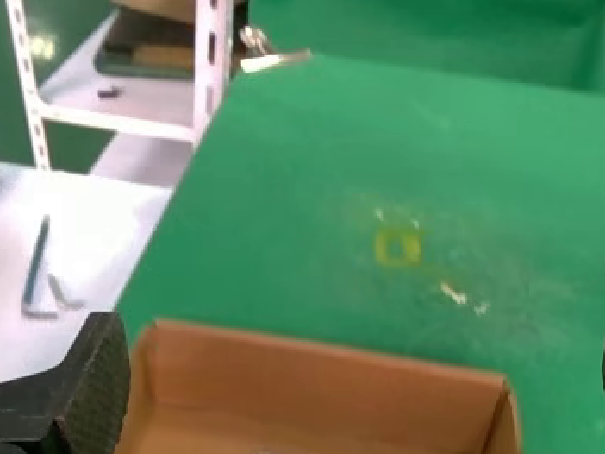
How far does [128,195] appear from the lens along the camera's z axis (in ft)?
2.42

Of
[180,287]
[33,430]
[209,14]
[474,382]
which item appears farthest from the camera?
[209,14]

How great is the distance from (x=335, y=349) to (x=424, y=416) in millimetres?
57

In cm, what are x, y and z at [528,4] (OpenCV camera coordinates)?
(34.9, -34.1, 117.8)

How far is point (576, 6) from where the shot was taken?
3.849 feet

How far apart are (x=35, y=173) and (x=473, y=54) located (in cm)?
75.4

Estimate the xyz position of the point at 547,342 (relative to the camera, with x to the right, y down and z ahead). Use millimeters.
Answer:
(149, 70, 449)

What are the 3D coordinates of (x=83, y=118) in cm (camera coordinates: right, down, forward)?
(-44.5, -21.9, 155.3)

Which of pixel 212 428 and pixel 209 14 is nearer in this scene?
pixel 212 428

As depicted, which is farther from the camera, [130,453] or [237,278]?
[237,278]

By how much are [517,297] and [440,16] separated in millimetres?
823

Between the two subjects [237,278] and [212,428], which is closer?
[212,428]

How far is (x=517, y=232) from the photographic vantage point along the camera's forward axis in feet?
1.77

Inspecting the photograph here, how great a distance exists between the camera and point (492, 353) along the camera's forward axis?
43.7 cm

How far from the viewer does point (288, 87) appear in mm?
691

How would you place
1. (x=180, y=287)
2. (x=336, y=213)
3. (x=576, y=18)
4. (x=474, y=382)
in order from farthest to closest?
(x=576, y=18) > (x=336, y=213) > (x=180, y=287) > (x=474, y=382)

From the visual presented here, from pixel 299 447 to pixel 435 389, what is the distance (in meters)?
0.07

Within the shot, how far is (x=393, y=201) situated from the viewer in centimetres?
55.5

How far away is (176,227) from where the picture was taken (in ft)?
1.67

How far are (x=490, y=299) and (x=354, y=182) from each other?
15.0 centimetres

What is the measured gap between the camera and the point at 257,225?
1.698 feet

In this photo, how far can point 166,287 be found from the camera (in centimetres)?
45.9

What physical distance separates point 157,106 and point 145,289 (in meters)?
1.19
